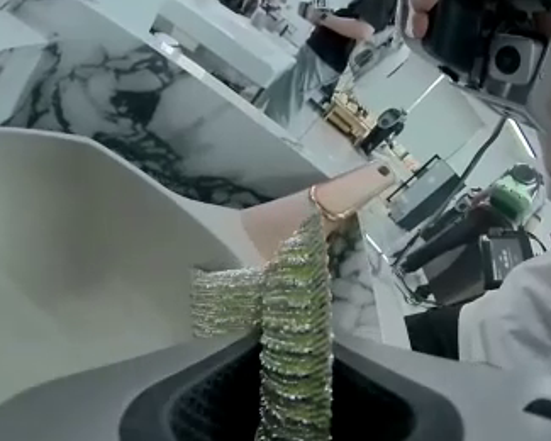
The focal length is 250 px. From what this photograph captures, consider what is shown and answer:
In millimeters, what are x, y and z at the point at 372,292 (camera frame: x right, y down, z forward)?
(57, 43, 145)

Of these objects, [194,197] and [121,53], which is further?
[194,197]

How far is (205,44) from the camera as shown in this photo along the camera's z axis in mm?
471

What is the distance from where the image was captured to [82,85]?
200mm

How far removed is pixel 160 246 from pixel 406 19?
8.03 inches

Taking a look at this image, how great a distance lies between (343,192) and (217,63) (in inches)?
18.81

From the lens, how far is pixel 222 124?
0.687 feet

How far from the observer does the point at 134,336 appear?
0.504 ft

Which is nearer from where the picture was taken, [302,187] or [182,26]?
[302,187]

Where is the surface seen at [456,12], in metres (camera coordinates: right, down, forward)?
(0.101, -0.115, 0.098)

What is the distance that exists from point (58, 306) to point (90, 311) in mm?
23

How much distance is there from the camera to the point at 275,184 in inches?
9.31

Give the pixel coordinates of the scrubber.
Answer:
(295, 287)

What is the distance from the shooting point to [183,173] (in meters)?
0.244

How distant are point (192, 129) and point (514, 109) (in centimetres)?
25.4

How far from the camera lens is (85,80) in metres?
0.196

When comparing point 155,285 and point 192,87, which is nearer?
point 155,285

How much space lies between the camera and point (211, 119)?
20.8 cm
